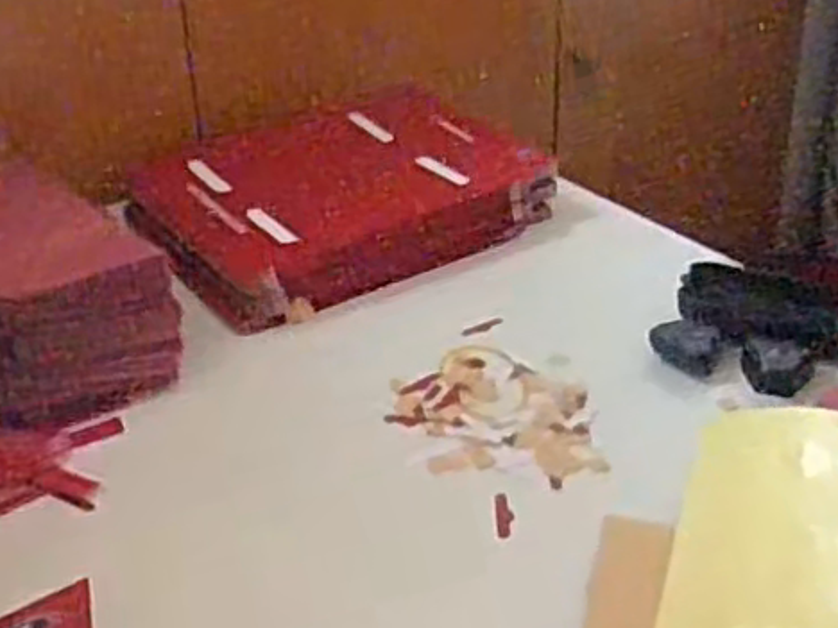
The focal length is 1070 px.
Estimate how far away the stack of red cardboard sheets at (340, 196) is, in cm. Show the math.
Opposite edges: (179, 275), (536, 147)
True size ~ 27.3 cm
Size in pixels = sqrt((536 - 179)**2 + (275 - 147)**2) = 379 px
Depth = focal length * true size / size in pixels = 1070 * 27.3 / 379 = 77.1 cm
